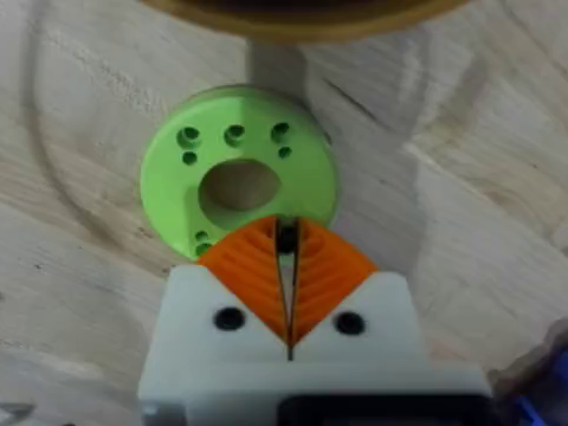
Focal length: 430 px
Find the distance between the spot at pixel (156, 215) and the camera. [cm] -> Its depth is about 19.3 cm.
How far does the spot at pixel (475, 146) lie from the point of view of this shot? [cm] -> It's roughly 20.6 cm from the lens.
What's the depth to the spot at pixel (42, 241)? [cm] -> Somewhere near 22.0 cm.
